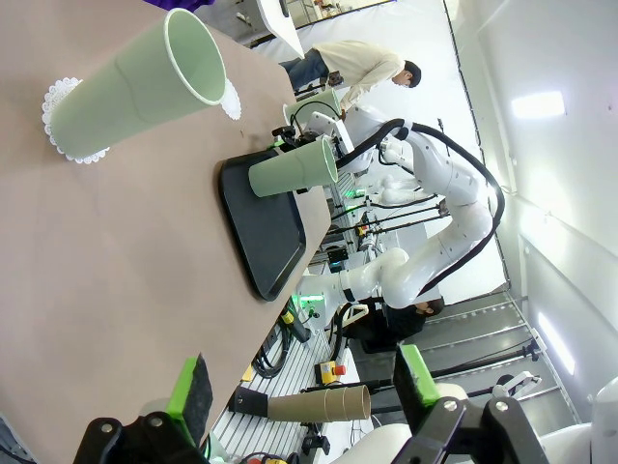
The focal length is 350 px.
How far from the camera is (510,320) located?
13.315 feet

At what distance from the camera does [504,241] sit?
4025 millimetres

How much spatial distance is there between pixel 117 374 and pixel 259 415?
0.546 meters

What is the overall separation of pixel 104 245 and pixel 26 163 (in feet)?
0.375

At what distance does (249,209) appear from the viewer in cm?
63.4

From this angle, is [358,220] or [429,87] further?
[429,87]

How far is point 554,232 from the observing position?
10.192 feet

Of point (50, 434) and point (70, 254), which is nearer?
point (50, 434)

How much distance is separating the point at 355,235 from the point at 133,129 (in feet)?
9.157

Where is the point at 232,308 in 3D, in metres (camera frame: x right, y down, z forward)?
(-0.113, 0.108, 0.509)

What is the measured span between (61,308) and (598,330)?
387.0 centimetres

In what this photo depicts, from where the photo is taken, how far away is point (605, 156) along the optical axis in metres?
2.033

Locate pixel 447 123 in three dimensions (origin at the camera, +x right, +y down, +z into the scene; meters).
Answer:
(1.508, -1.219, 3.434)

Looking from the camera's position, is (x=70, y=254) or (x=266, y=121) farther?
(x=266, y=121)

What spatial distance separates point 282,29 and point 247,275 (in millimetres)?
1275

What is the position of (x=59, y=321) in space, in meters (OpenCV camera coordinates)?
(-0.209, 0.071, 0.236)

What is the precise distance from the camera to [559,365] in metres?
3.246

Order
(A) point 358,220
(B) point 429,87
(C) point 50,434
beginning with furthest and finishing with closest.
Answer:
(B) point 429,87 → (A) point 358,220 → (C) point 50,434

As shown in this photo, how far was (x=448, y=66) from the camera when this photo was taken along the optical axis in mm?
3236

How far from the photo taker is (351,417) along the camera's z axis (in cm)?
73.8

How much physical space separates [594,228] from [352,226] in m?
2.277

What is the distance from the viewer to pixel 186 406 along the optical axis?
10.2 centimetres

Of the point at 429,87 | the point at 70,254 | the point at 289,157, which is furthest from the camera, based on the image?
the point at 429,87
